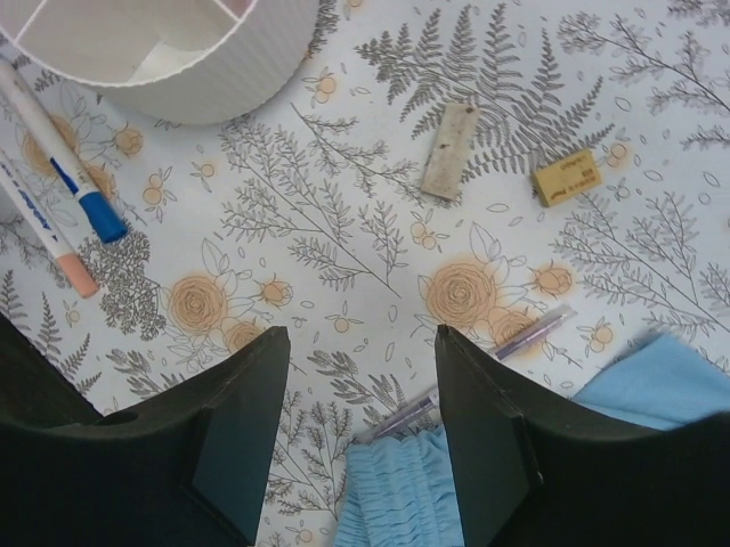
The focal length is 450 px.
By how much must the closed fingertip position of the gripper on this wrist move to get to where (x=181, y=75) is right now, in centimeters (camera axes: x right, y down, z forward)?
(-7.8, -10.6, 4.2)

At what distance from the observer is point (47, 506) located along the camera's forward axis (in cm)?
4.2

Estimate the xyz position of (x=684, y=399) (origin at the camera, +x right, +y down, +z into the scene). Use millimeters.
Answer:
(187, 71, 259)

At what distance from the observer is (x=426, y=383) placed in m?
0.28

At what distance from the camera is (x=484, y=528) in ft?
0.29

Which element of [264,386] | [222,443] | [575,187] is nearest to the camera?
[222,443]

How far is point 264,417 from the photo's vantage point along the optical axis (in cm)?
11.2

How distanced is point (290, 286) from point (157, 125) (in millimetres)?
136

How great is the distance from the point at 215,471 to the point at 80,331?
0.29 m

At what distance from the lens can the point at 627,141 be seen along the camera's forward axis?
259mm

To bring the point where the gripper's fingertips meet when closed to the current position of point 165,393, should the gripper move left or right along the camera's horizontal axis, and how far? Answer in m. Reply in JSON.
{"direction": "left", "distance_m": 0.038}

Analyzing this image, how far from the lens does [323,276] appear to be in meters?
0.29

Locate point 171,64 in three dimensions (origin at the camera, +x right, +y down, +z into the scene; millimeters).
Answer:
(-117, -130, 269)

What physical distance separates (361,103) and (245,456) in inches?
9.11

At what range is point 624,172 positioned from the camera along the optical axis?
26.0cm

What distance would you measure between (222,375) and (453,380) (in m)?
0.06

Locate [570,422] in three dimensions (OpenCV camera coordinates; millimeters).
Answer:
(33, 23, 71)

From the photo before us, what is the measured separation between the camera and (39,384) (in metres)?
0.32

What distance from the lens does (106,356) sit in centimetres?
30.8

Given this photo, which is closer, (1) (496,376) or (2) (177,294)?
(1) (496,376)

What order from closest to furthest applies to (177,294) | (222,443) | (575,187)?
1. (222,443)
2. (575,187)
3. (177,294)

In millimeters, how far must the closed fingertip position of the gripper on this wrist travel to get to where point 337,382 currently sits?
150

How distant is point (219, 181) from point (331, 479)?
0.21 meters

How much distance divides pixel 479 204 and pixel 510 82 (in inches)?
2.90

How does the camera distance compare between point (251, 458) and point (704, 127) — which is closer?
point (251, 458)

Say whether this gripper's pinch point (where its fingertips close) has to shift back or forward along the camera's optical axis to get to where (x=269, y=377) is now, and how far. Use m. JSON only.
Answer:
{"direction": "back", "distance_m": 0.031}

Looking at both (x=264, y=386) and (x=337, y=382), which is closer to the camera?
(x=264, y=386)
